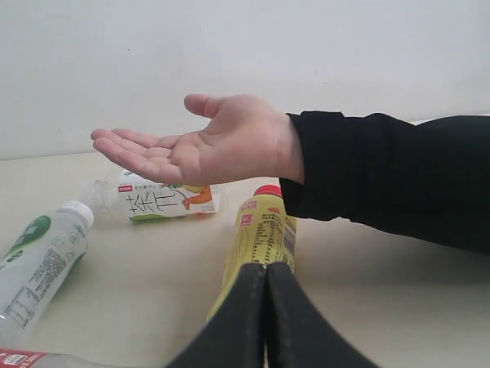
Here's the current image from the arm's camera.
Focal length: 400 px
**Question:** How far forward, along the gripper's axis, is the black sleeve located at <439, 181> from the tips of the jaws (cm)?
**Answer:** 16.1 cm

**Question:** How far do I need to slide sideways to line up with the green label located at <41, 225> (cm)?
**Answer:** Left: 22.1 cm

**Question:** Determine whether the black sleeve located at <439, 181> is positioned to the right of the gripper in the frame. (yes/no)
**Answer:** Yes

